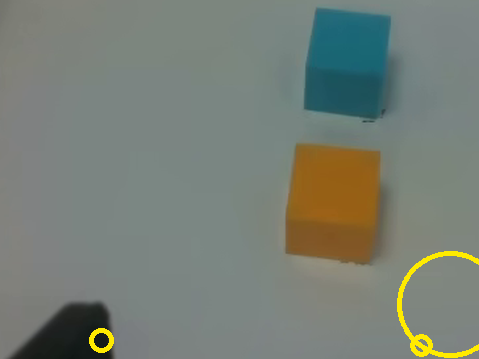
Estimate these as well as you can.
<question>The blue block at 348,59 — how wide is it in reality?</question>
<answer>0.049 m.</answer>
